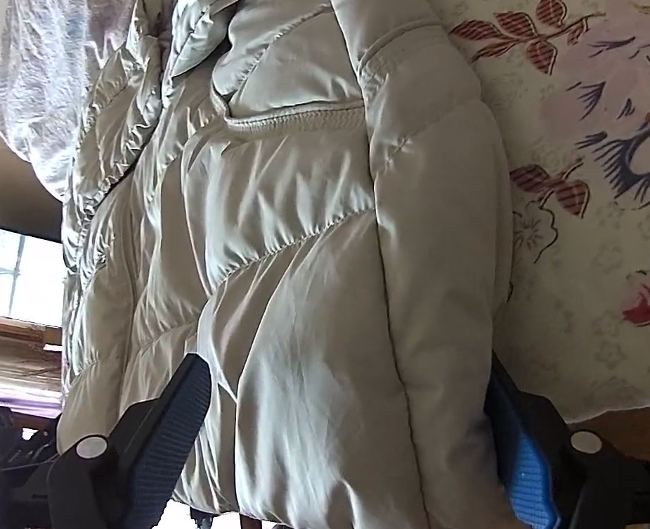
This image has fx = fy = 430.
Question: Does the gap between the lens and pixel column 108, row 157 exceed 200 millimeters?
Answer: Yes.

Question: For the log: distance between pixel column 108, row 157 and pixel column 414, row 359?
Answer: The distance from pixel column 108, row 157 to pixel column 414, row 359 is 358 millimeters.

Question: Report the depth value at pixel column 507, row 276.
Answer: The depth of pixel column 507, row 276 is 115 millimeters.

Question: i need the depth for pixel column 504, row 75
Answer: Relative to the camera, pixel column 504, row 75 sits at a depth of 127 millimeters.

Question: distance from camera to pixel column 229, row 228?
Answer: In camera coordinates, pixel column 229, row 228 has a depth of 151 millimeters.

